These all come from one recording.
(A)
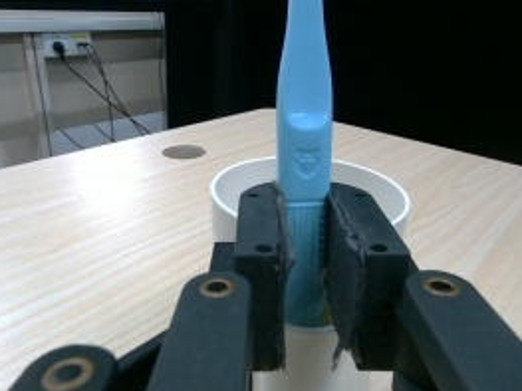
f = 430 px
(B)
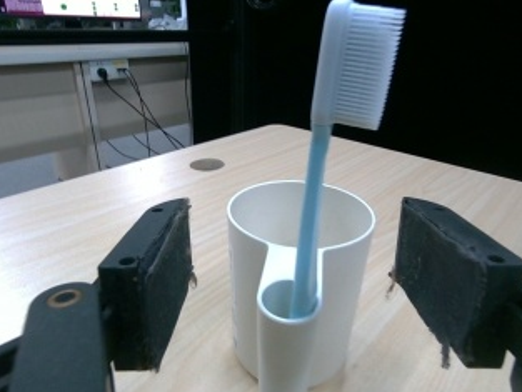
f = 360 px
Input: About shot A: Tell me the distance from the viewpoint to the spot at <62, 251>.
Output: 29.5 centimeters.
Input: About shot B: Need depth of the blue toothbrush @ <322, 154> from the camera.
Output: That's 9.7 centimeters.
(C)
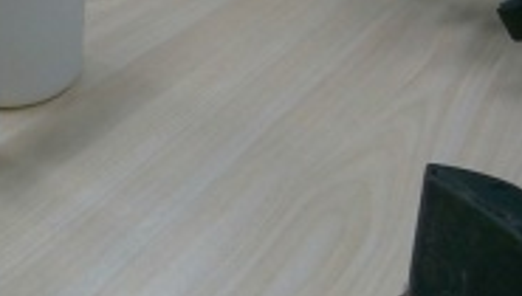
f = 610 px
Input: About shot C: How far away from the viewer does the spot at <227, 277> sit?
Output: Depth: 21.2 centimeters.
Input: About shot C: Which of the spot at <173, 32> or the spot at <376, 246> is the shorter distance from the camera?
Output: The nearer one is the spot at <376, 246>.
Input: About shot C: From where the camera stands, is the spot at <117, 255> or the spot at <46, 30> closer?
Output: The spot at <117, 255> is closest.
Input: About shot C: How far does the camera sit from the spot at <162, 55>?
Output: Approximately 31.5 centimeters.
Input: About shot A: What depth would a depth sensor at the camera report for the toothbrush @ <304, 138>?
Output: 9.5 centimeters from the camera.
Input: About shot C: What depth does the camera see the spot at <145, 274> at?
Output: 20.5 centimeters.
